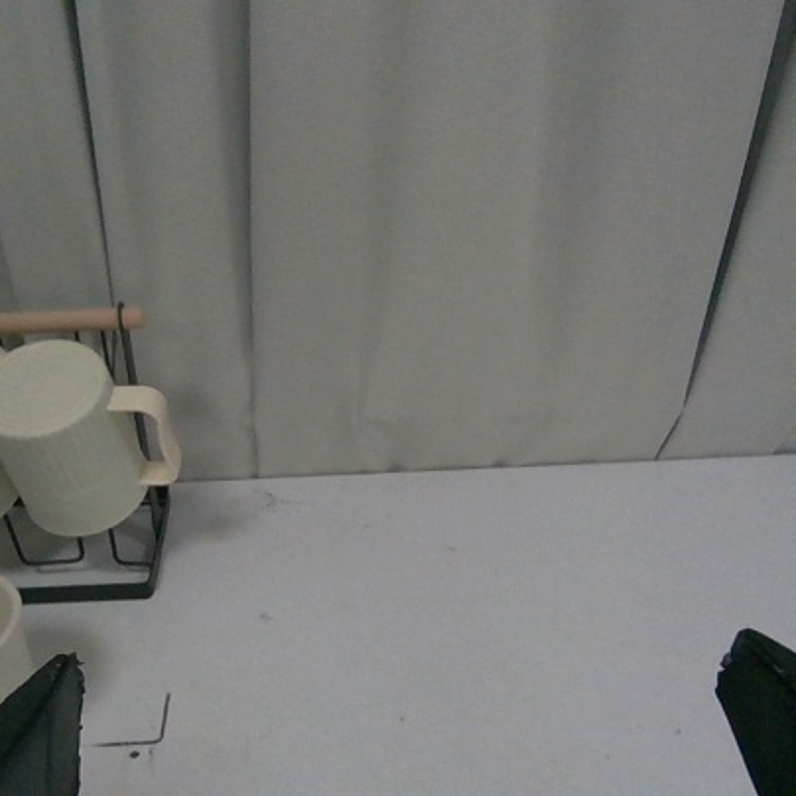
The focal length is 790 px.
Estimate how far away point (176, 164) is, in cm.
49.2
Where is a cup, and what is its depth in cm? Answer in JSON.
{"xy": [50, 404], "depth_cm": 43.0}
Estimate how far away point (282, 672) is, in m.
0.468
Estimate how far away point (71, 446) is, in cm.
43.3
